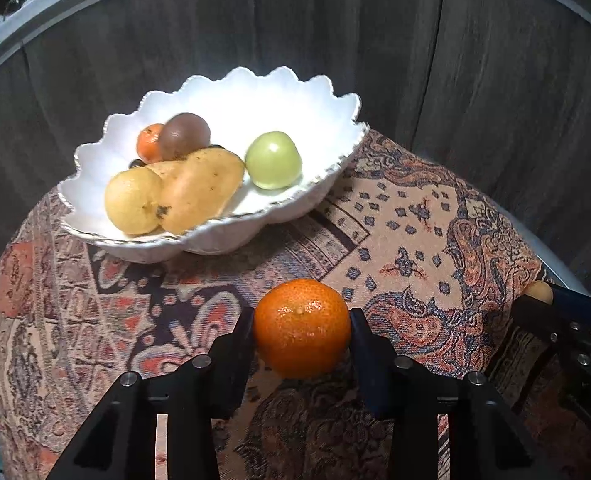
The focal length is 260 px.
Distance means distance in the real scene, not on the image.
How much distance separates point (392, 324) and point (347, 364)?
0.039 m

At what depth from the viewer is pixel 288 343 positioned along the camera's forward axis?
0.094 metres

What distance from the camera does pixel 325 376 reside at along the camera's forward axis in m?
0.130

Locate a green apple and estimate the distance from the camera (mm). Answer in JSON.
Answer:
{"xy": [273, 165], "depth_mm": 186}

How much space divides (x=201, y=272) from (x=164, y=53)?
0.430 meters

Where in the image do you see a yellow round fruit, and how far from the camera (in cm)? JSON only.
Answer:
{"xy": [132, 201], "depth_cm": 15.4}

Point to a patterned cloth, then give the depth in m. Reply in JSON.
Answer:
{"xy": [408, 225], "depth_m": 0.192}

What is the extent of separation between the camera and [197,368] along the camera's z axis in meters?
0.071

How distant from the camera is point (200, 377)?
2.67 inches

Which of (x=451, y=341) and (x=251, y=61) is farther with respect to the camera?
(x=251, y=61)

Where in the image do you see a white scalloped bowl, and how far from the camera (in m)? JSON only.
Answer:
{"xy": [305, 96], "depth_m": 0.249}

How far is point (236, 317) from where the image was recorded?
155 millimetres

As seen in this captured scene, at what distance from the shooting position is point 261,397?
0.124 metres

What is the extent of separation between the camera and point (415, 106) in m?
0.293

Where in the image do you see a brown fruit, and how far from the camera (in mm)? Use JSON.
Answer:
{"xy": [184, 134], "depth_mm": 205}

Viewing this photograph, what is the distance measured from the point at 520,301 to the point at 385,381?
0.106 meters

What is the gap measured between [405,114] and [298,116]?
0.174m

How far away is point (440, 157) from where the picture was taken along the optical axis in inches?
12.45

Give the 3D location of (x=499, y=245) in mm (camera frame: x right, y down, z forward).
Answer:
(183, 3, 176)

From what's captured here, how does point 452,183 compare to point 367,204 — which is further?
point 452,183

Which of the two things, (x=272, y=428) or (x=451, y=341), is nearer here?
(x=272, y=428)

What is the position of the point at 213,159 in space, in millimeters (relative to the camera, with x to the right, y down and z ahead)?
(-58, -57, 169)

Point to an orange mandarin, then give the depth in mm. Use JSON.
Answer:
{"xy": [301, 327], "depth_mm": 95}
